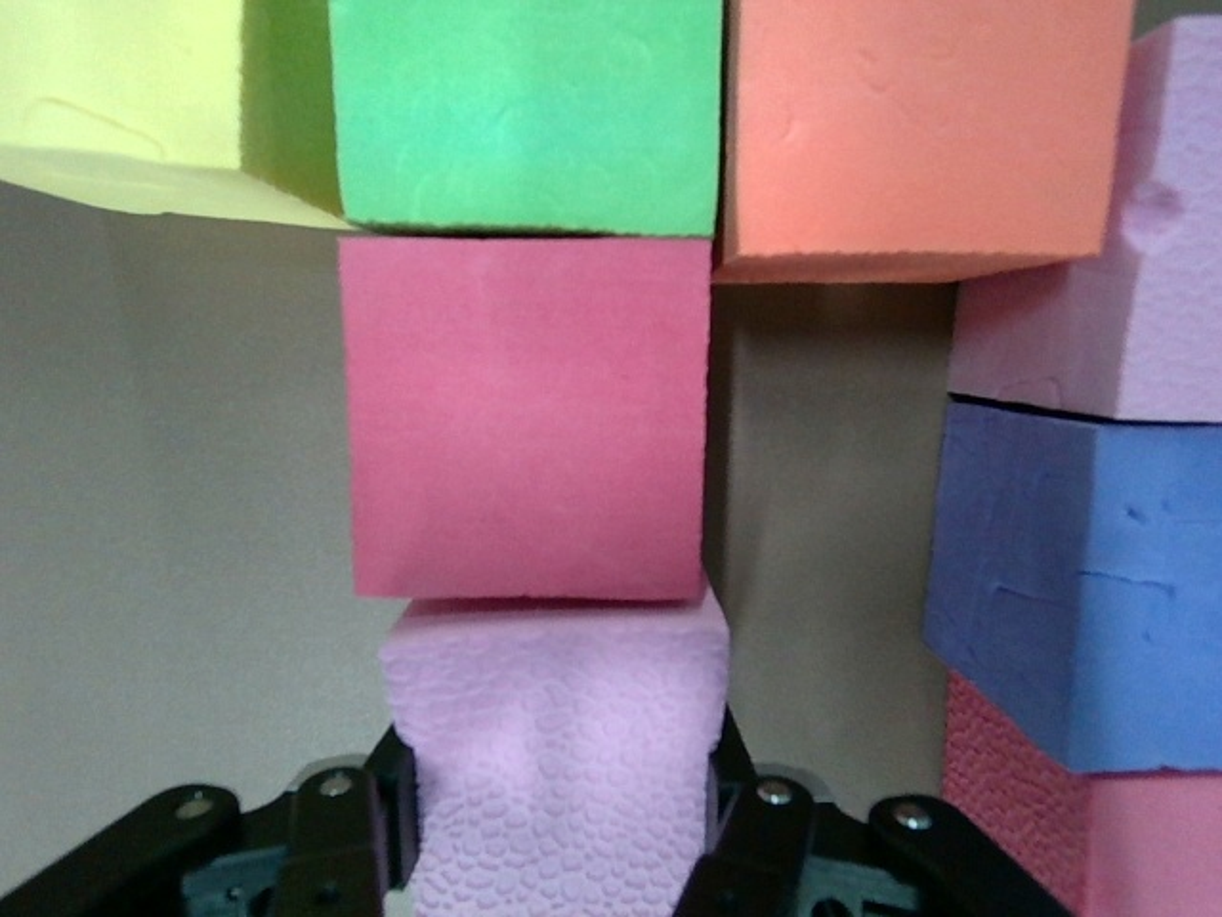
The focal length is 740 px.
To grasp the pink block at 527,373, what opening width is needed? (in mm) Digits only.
57
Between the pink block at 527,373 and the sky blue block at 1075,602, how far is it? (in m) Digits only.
0.101
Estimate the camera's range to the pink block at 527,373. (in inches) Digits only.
4.6
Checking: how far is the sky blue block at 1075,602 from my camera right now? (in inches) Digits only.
5.0
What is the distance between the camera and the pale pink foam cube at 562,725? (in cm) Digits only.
12.4
